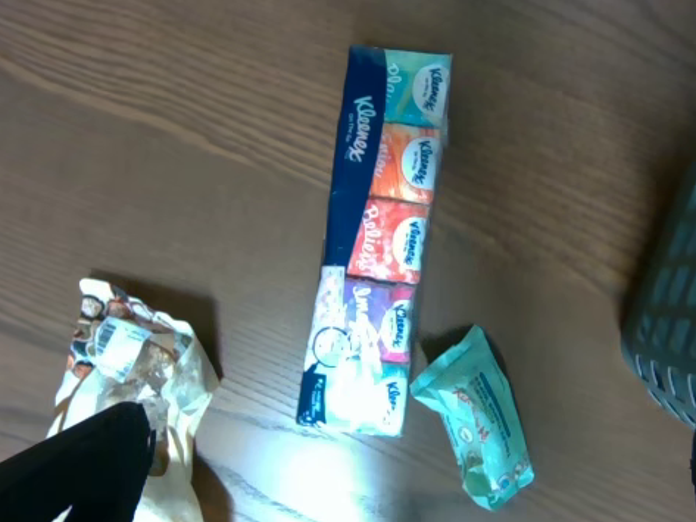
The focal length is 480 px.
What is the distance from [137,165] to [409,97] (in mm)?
225

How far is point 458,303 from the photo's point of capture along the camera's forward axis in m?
0.38

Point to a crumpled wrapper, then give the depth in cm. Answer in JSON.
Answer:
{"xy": [140, 350], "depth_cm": 35.5}

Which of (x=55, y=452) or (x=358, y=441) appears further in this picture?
(x=358, y=441)

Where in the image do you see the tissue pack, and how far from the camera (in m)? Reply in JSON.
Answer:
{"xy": [381, 277], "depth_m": 0.324}

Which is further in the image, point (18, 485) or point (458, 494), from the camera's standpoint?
point (458, 494)

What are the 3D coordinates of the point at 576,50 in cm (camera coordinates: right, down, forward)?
(18.9, -17.4, 38.2)

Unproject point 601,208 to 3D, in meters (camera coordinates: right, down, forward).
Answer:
(0.207, -0.043, 0.378)

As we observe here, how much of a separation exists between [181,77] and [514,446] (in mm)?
386

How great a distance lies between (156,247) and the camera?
392mm

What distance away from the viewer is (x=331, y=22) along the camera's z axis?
391mm

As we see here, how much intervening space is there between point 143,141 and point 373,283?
22.5 cm

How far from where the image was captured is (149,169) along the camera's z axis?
39.4 centimetres

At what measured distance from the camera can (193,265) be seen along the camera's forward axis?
39.0 cm

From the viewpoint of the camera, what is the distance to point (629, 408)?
1.222ft

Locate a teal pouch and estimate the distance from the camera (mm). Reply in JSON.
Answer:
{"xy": [476, 421], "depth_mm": 326}

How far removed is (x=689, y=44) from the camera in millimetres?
378

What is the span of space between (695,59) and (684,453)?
0.33 m

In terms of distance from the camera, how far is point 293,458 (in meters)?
0.38

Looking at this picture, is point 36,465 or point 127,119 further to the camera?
point 127,119
